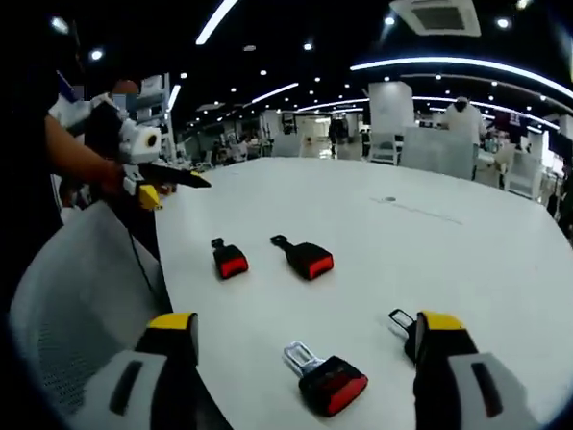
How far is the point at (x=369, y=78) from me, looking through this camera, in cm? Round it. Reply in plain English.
The camera sees the point at (x=369, y=78) at a depth of 414 cm.
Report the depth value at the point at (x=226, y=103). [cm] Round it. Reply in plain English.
The z-distance from the camera to the point at (x=226, y=103) is 544 cm.
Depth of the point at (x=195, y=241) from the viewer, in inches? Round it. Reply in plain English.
The camera sees the point at (x=195, y=241) at a depth of 18 in.
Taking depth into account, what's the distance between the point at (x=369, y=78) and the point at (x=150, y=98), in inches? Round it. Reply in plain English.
In the real scene, the point at (x=369, y=78) and the point at (x=150, y=98) are separated by 196 in, point to point.
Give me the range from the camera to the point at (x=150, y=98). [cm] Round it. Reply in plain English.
The point at (x=150, y=98) has a depth from the camera of 174 cm.
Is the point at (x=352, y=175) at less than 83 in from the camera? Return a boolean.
true
